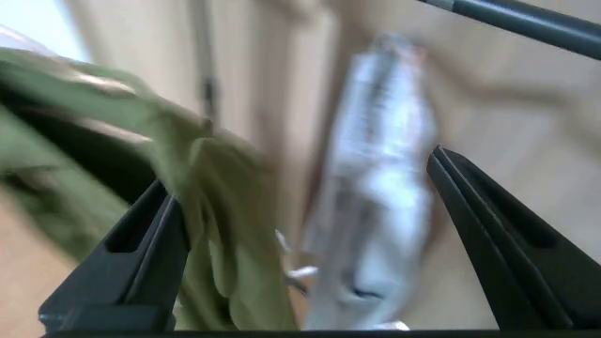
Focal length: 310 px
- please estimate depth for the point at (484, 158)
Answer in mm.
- about 570 mm
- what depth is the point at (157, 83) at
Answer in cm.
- about 97.3 cm
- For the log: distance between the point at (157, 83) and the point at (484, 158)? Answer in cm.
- about 94.1 cm
